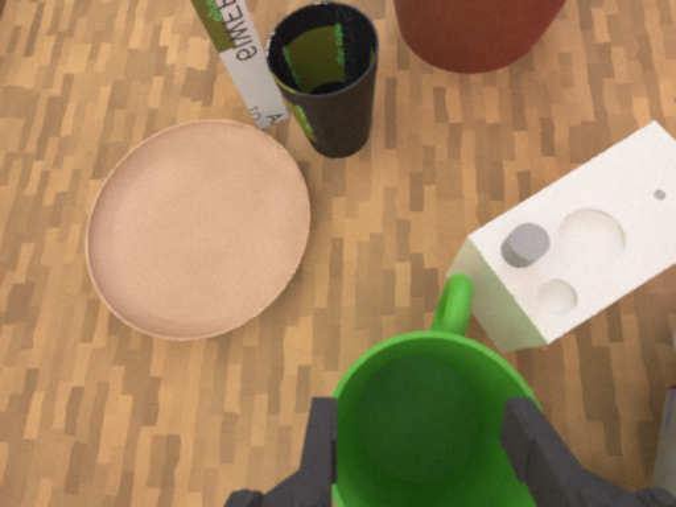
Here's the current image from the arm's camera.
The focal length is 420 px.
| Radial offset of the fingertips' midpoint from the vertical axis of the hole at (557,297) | 8 cm |
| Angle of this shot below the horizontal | 73° |
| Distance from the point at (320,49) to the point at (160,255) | 17 cm |
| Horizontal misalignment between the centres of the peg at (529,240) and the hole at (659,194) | 7 cm |
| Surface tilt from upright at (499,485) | 1° |
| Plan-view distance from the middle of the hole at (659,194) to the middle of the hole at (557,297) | 7 cm |
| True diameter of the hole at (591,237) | 3 cm |
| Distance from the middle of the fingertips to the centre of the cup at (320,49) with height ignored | 18 cm |
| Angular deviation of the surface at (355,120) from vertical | 6° |
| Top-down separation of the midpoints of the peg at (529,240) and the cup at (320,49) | 14 cm |
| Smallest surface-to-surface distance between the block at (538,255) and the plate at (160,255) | 9 cm |
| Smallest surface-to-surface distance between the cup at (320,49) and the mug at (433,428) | 11 cm |
